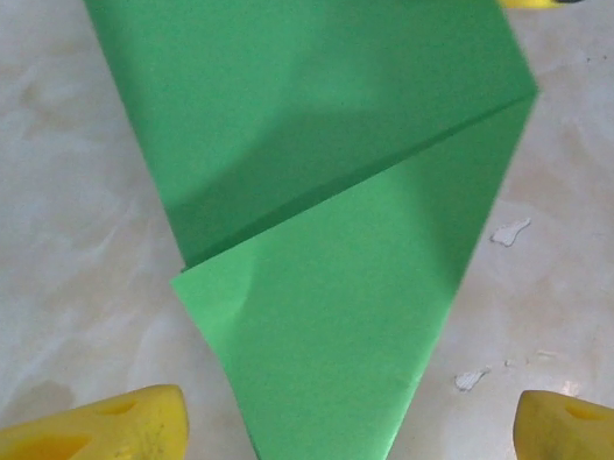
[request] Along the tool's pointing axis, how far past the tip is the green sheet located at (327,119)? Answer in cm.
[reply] 3.4 centimetres.
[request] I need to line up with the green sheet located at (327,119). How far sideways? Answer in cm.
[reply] 0.5 centimetres to the left.
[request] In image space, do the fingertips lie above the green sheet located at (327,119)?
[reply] No.
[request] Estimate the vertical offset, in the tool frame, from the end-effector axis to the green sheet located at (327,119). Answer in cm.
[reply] 5.2 centimetres up.
